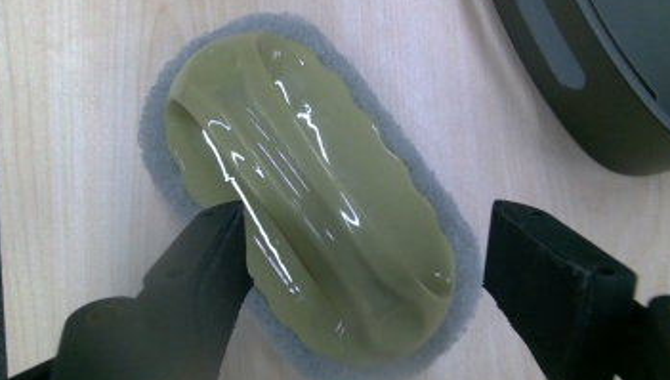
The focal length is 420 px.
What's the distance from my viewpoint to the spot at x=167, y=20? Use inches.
6.5
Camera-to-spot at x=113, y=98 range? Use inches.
6.4
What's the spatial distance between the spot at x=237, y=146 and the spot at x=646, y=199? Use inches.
6.2
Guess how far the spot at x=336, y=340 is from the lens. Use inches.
5.1
